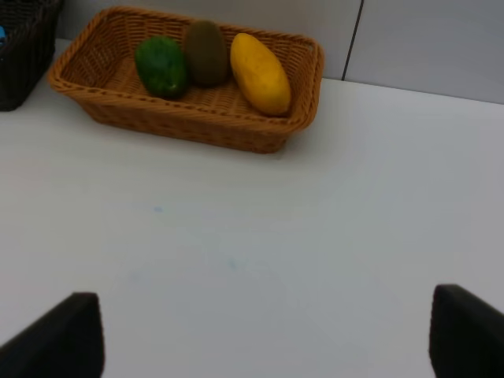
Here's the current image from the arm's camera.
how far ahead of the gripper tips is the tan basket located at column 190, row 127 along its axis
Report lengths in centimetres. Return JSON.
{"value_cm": 42.9}
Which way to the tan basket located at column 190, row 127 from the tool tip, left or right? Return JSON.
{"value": "left"}
